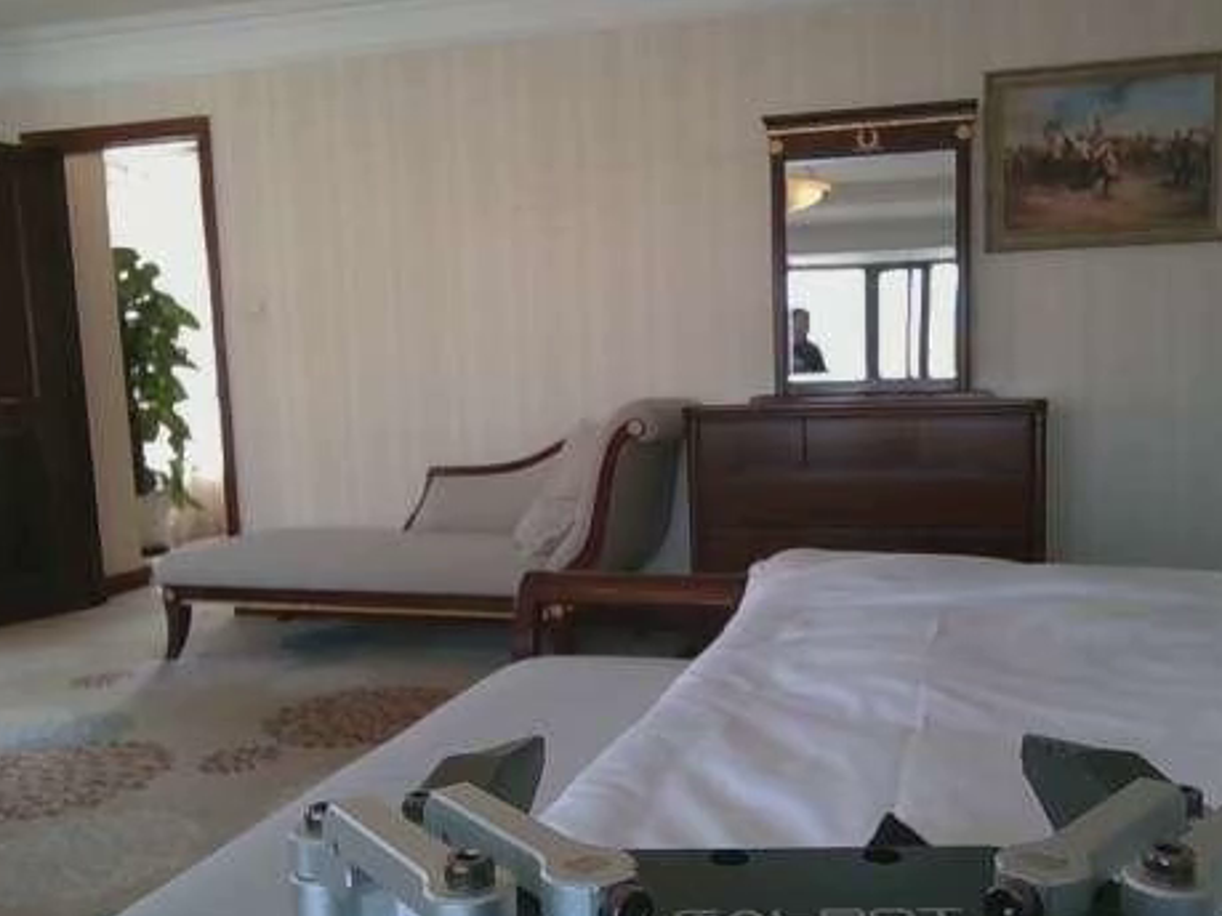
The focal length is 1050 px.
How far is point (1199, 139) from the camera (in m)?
3.423
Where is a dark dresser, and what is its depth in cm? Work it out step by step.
Position in the image: (869, 475)
Edge pixels: (692, 488), (1046, 475)
Apparent span = √((1046 − 692)² + (488 − 475)²) = 354 px
True span ≈ 112.6 cm
Distance from the camera = focal length × true span ÷ apparent span = 1050 × 112.6 ÷ 354 = 334.0 cm
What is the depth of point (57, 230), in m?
4.446
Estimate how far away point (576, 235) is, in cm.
393.7
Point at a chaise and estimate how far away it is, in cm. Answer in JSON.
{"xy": [584, 504], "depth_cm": 334.1}
